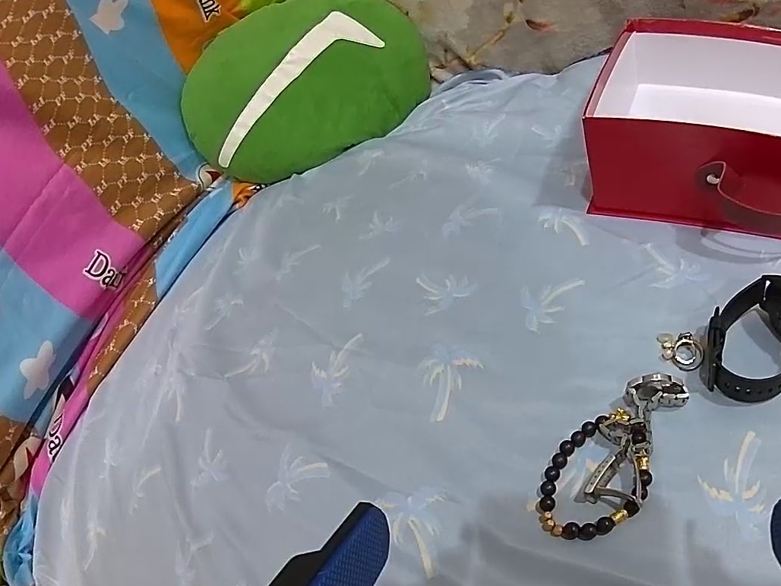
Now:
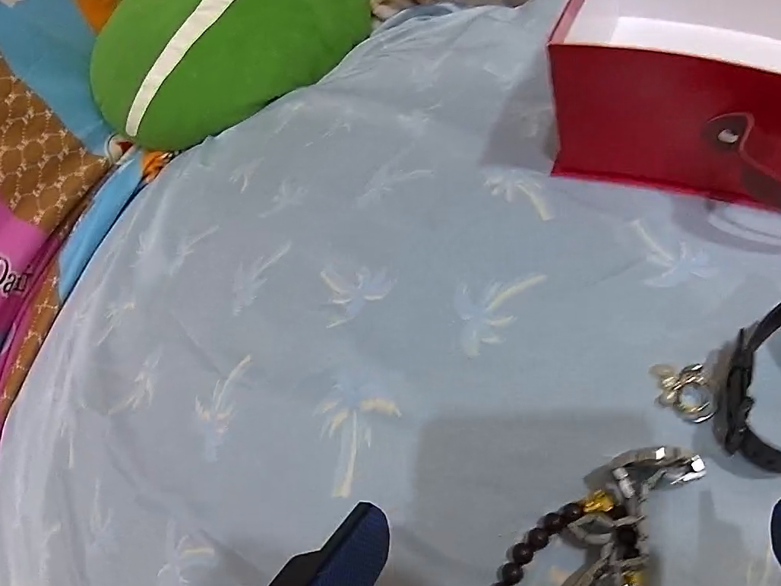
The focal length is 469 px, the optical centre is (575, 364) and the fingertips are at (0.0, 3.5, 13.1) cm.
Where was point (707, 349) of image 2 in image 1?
[697, 325]
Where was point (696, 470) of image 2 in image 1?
[685, 392]
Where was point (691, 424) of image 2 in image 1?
[684, 371]
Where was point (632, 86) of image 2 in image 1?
[644, 147]
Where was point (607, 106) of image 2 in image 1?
[627, 162]
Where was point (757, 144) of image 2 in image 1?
[731, 183]
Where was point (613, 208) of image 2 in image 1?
[632, 236]
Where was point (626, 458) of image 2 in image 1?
[636, 381]
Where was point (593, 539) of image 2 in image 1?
[614, 433]
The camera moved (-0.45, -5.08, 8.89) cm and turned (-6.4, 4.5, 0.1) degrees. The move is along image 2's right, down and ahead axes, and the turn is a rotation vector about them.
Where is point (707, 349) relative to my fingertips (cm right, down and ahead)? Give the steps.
Match in image 1: (697, 325)
Lens distortion: small
Corrected for the turn = (697, 325) rotated by (6.4, -4.5, -0.1) degrees = (660, 272)
Shift in y = 272 − 349 = -77 px
Pixels from centre = 272 − 364 = -92 px
Depth = (focal length × move down − pixels from centre × move ahead) / shift = (469 × (-5.08) − (-92) × 8.89) / (-77) = (-2382.52 − (-817.88)) / (-77) = -1564.64 / (-77) = 20.3 cm
Right of the camera ≈ 5.9 cm
Down from the camera ≈ -0.7 cm
Offset = (right, down, depth) − fingertips = (5.9, -0.7, 20.3) − (0.0, 3.5, 13.1) = (5.9, -4.2, 7.2) cm
Would the fingertips close on that exact spot? no
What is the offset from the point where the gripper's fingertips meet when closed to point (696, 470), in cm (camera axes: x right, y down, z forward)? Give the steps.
Match in image 1: (685, 392)
Lens distortion: small
Corrected for the turn = (685, 392) rotated by (6.4, -4.5, -0.1) degrees = (647, 339)
Shift in y = 339 − 470 = -131 px
Pixels from centre = 339 − 364 = -25 px
Depth = (focal length × move down − pixels from centre × move ahead) / shift = (469 × (-5.08) − (-25) × 8.89) / (-131) = (-2382.52 − (-222.25)) / (-131) = -2160.27 / (-131) = 16.5 cm
Right of the camera ≈ 4.4 cm
Down from the camera ≈ 3.9 cm
Offset = (right, down, depth) − fingertips = (4.4, 3.9, 16.5) − (0.0, 3.5, 13.1) = (4.4, 0.4, 3.4) cm
Would the fingertips close on that exact spot? no
